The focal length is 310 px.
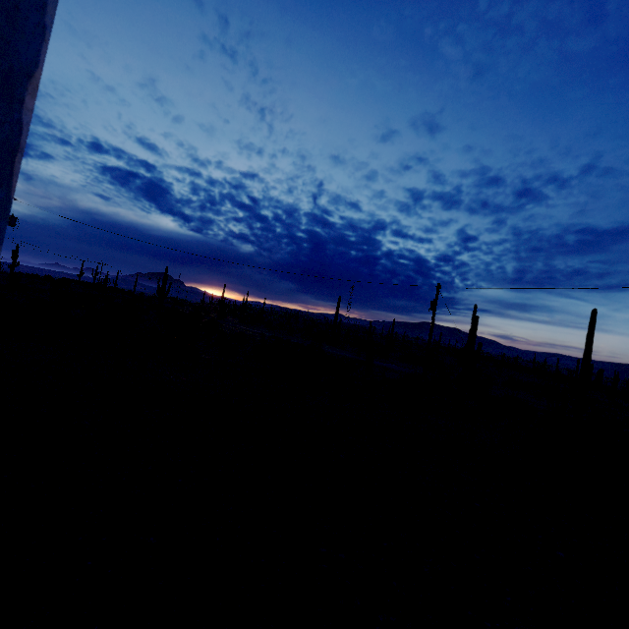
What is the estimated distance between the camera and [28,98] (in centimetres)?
58

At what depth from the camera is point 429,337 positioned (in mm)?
23453

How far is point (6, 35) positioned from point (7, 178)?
22cm

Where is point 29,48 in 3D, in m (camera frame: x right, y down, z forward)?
(-0.51, -0.48, 0.57)

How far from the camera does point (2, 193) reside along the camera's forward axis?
568 millimetres

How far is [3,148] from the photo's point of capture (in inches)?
21.8

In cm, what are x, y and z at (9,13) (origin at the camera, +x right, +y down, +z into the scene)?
(-50, -50, 52)

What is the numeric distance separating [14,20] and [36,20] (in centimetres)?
6

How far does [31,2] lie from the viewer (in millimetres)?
554

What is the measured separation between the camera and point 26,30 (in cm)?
55

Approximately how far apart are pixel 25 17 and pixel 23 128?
0.59ft

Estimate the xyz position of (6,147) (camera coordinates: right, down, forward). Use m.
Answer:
(-0.55, -0.30, 0.56)

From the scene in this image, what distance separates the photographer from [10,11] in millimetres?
519

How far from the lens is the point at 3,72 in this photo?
1.73 ft

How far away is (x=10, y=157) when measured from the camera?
1.87 feet
